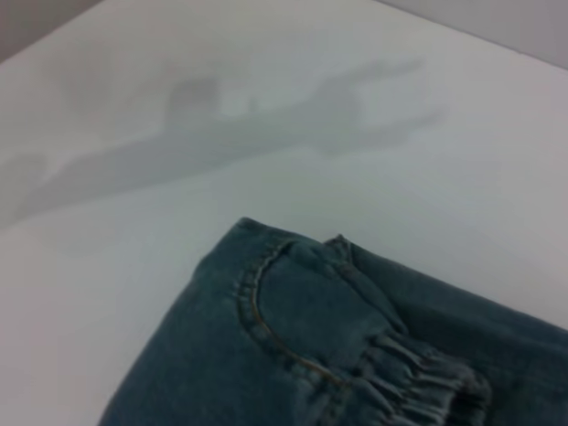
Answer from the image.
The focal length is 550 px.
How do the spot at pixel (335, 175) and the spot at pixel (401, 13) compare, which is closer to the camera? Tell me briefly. The spot at pixel (335, 175), it seems.
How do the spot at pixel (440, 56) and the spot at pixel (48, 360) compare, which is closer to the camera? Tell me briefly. The spot at pixel (48, 360), it seems.
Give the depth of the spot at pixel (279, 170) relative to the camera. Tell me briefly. That's 41.2 centimetres.
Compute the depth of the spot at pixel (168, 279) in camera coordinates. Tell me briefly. It's roughly 37.7 centimetres from the lens.
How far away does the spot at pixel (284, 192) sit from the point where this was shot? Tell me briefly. Approximately 39.6 centimetres.
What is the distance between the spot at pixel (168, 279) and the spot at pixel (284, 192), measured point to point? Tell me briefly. I'd say 10.1 centimetres.
